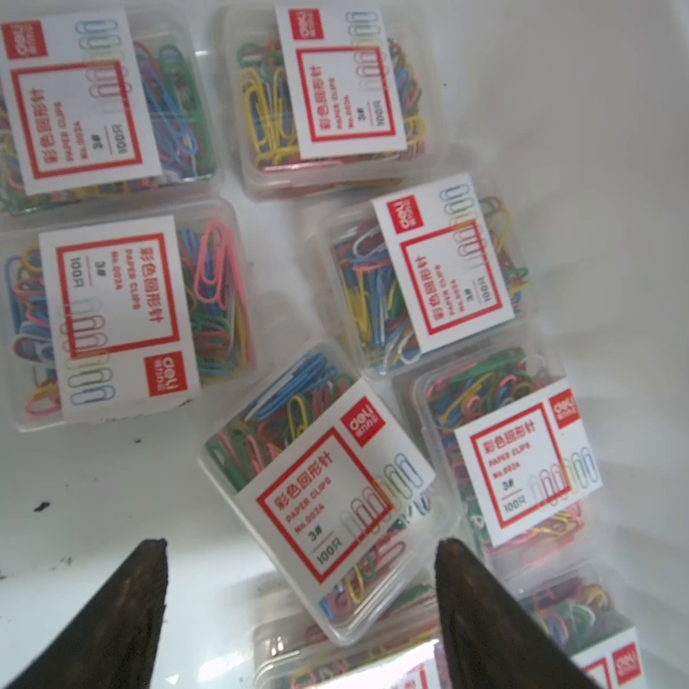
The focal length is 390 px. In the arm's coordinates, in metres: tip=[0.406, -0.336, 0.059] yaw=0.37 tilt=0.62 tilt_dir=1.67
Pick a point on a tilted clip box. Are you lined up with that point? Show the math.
Tilted clip box: pixel (324, 495)
Spot straight below the gripper: (293, 550)
Offset right in the picture: about 0.008 m
Offset up in the picture: about 0.013 m
Picture right, in the arm's axes = (cos(yaw), sin(yaw)) = (cos(0.37), sin(0.37)) = (0.932, 0.362)
Picture up, in the arm's axes = (-sin(yaw), cos(yaw)) = (-0.362, 0.932)
Move = offset right * picture right + offset up * picture up = 0.008 * (0.932, 0.362) + 0.013 * (-0.362, 0.932) = (0.003, 0.015) m
Goal = tip + move = (0.406, -0.336) + (0.003, 0.015) = (0.409, -0.321) m
Distance to move = sqrt(0.003^2 + 0.015^2) = 0.015 m
Lined up (within 0.02 m)? 0.015 < 0.02, so yes
